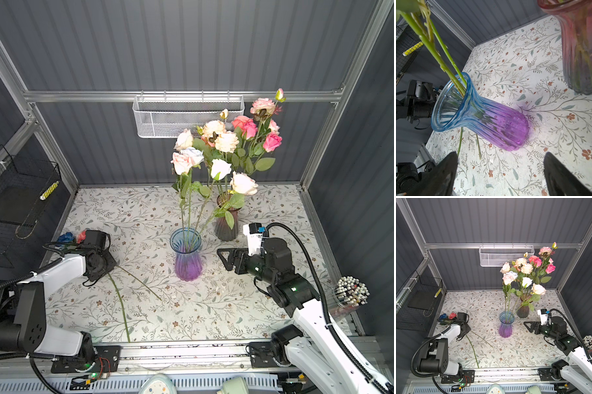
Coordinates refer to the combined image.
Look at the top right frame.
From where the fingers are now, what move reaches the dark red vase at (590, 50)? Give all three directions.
Should be 14.2 cm right, 6.9 cm up and 11.7 cm forward.
